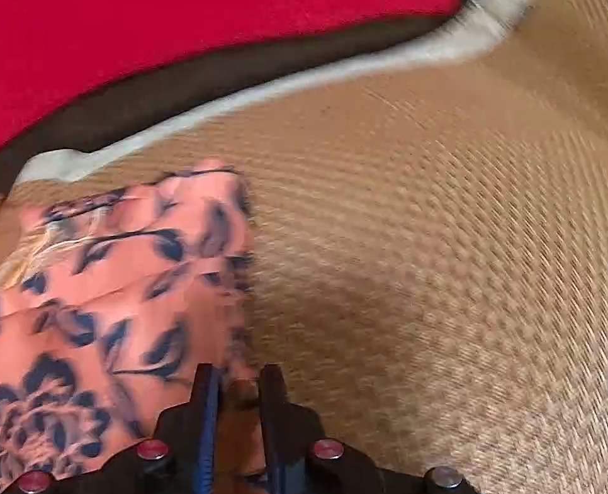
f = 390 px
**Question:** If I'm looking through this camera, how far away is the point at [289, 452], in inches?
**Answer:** Roughly 3.0 in from the viewpoint.

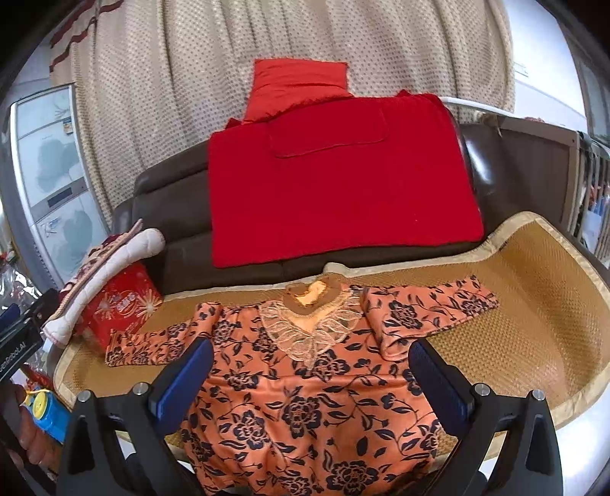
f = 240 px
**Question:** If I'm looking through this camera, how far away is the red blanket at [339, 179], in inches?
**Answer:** Roughly 23.8 in from the viewpoint.

